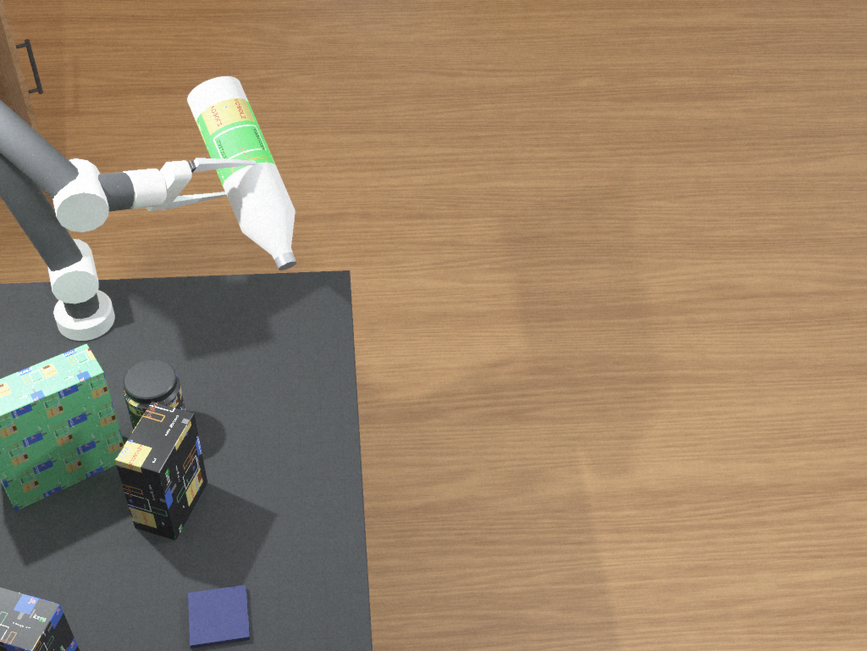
the box located at [55, 426] depth from viewpoint: 1.48m
more distant of the tile located at [218, 616] / the bottle located at [248, 183]: the bottle
pixel [632, 343] camera range: 2.65m
pixel [107, 359] distance from lens: 1.74m
